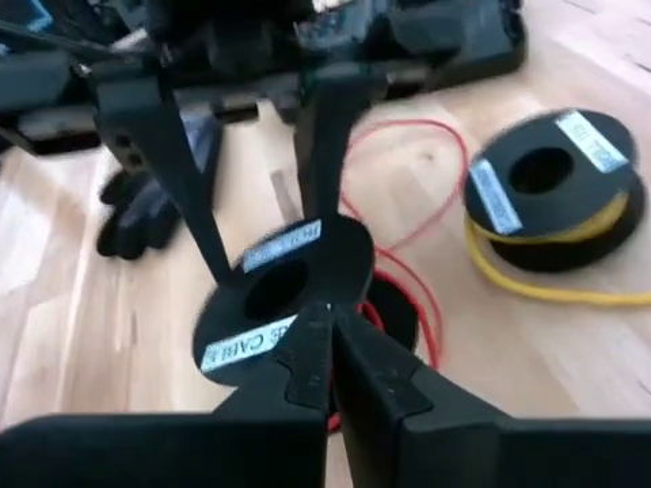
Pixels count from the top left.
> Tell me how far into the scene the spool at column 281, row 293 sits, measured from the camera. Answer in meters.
0.151 meters
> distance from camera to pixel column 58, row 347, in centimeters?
29.1 centimeters
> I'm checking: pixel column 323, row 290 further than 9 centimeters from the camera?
yes
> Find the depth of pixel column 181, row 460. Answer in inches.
1.3 inches
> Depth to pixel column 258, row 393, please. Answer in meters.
0.062 meters
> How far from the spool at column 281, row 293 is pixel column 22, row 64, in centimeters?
11.6 centimeters
